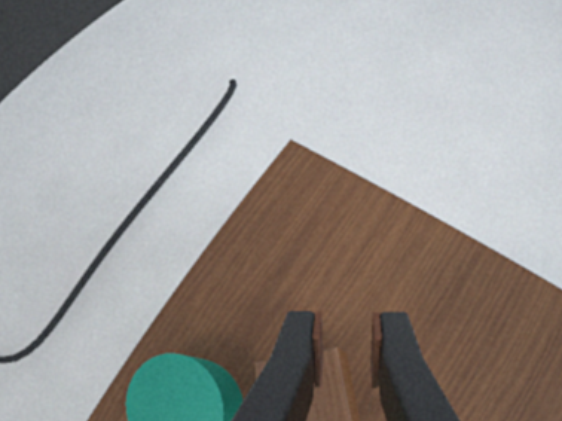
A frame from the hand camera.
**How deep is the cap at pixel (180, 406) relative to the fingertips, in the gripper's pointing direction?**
Roughly 23 mm.

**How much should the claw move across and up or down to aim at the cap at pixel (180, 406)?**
Left by 83 mm; down by 68 mm.

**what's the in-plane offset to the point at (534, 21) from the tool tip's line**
Right by 154 mm; up by 130 mm.

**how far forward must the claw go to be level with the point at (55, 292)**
Roughly 100 mm.

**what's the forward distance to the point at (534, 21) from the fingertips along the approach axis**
Roughly 225 mm.

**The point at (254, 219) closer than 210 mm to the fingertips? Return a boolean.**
True

